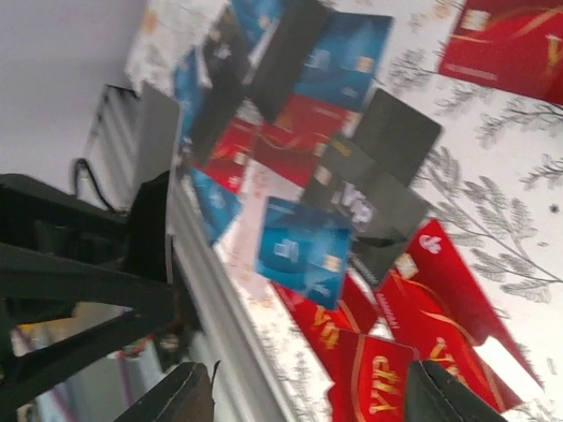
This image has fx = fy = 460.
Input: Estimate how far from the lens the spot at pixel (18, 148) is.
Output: About 633 millimetres
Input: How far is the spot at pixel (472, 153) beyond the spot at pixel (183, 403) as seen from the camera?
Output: About 124 millimetres
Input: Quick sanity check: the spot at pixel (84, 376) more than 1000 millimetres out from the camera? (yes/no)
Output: No
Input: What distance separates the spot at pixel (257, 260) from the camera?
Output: About 322 millimetres
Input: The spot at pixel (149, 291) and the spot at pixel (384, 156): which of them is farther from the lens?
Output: The spot at pixel (384, 156)
